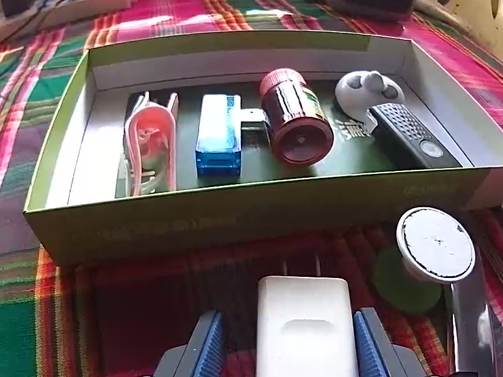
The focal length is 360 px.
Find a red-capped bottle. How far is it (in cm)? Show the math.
Pixel: (296, 117)
Edges: (268, 123), (323, 110)
Apparent size = √((323 − 268)² + (123 − 110)²) = 57 px
Physical size ≈ 2.7 cm
Distance = focal length × physical size / apparent size = 360 × 2.7 / 57 = 17.1 cm
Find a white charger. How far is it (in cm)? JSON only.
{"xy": [308, 342], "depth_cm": 10.7}
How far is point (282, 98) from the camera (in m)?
0.170
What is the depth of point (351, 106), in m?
0.212
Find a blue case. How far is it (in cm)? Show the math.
Pixel: (220, 137)
Edges: (198, 135), (239, 135)
Apparent size = 239 − 198 = 41 px
Physical size ≈ 2.0 cm
Distance = focal length × physical size / apparent size = 360 × 2.0 / 41 = 17.6 cm
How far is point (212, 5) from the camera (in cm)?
35.0
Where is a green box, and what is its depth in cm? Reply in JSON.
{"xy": [195, 221], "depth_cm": 12.9}
